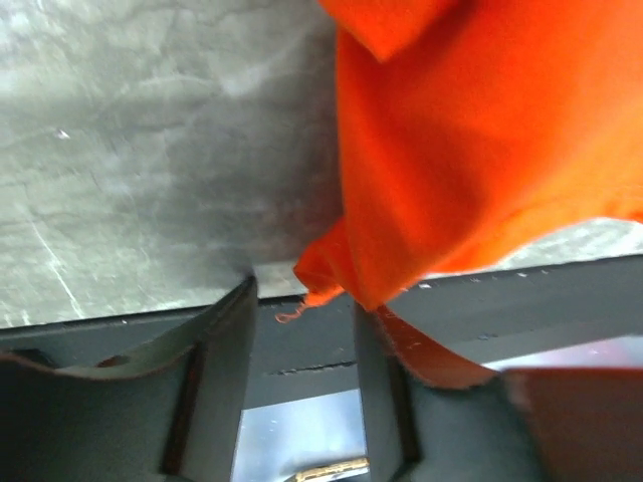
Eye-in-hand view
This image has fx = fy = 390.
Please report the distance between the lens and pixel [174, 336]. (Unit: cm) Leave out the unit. 9.0
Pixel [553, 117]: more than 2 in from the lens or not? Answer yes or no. yes
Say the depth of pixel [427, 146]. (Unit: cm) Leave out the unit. 7.9
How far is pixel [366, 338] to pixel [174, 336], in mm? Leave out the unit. 48
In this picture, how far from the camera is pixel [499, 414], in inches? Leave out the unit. 1.4
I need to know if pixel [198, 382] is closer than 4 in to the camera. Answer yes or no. yes
